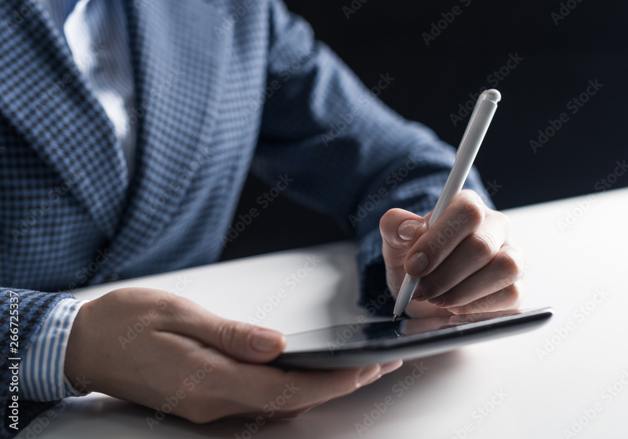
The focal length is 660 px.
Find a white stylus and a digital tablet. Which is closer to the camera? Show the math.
White stylus: pixel (454, 177), depth ≈ 42.5 cm
Digital tablet: pixel (402, 338), depth ≈ 33.1 cm
Depths: 33.1 < 42.5
Answer: digital tablet
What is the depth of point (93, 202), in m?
0.567
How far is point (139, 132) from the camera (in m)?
0.593
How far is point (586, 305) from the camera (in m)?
0.534
